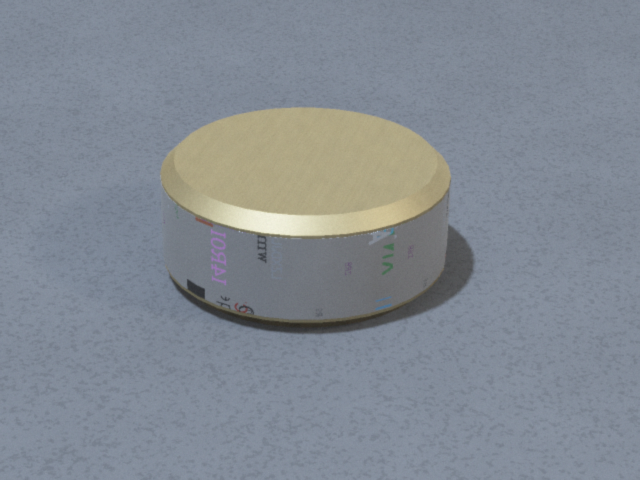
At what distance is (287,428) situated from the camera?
0.35 metres

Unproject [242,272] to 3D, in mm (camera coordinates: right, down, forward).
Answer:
(-21, 9, 385)

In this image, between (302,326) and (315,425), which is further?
(302,326)

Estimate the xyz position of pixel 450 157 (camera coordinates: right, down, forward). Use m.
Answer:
(0.046, -0.029, 0.499)

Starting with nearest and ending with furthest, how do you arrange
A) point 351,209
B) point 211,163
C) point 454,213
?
point 351,209 < point 211,163 < point 454,213

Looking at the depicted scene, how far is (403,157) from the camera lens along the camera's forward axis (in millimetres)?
412

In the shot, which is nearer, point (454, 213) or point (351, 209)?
point (351, 209)

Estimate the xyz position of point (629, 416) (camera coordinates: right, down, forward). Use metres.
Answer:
(0.079, 0.045, 0.357)

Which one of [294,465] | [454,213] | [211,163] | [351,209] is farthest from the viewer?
[454,213]

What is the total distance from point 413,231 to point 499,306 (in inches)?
1.49

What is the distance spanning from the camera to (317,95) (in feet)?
1.80

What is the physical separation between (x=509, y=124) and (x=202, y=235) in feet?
0.59

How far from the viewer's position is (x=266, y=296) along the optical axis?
15.18 inches

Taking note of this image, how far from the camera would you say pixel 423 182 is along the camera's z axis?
1.303ft

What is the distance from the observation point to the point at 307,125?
0.43m

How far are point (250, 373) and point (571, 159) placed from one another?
17.8 cm

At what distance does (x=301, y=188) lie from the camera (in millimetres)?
392

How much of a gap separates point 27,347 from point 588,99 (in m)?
0.26

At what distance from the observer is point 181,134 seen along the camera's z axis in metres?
0.51

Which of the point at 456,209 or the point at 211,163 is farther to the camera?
the point at 456,209

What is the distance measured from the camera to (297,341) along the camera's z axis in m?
0.39

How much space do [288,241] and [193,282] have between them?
0.04 meters
